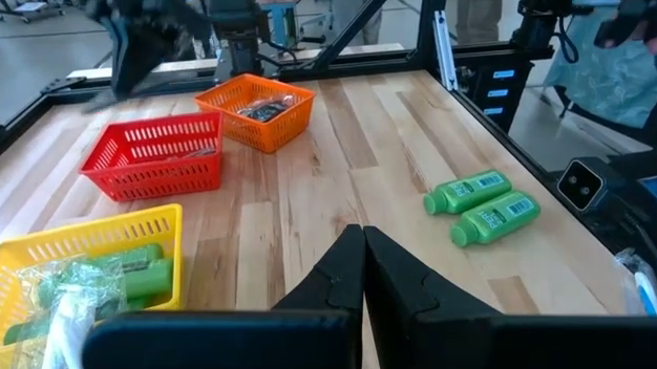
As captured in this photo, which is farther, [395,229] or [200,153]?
[200,153]

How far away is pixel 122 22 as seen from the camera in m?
0.334

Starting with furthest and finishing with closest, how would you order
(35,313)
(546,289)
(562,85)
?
1. (562,85)
2. (546,289)
3. (35,313)

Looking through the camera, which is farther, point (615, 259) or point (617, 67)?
point (617, 67)

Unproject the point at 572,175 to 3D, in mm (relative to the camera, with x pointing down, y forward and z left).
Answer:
(-10, 370, -269)

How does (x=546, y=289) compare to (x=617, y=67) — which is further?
(x=617, y=67)

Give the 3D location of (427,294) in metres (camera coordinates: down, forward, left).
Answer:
(0.021, 0.064, -0.019)

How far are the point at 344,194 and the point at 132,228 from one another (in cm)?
22.9

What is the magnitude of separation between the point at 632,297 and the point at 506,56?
1.970 feet

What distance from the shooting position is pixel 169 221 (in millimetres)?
323

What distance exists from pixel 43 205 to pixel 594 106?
2.879 metres

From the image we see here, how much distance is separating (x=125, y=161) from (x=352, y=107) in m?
0.364

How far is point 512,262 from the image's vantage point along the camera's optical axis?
32.7 centimetres

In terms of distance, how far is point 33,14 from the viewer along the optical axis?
4.922 meters

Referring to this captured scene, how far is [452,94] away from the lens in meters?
0.629

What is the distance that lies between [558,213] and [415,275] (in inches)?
15.23

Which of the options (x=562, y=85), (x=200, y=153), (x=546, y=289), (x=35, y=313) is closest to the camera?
(x=35, y=313)

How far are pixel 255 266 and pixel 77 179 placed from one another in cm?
31.6

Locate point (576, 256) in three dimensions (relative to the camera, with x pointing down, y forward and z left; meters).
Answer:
(0.071, 0.329, -0.245)

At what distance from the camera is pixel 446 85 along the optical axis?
65.4cm

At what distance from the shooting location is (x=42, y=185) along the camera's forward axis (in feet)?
1.513

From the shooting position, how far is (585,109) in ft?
7.708

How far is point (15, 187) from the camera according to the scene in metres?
0.460
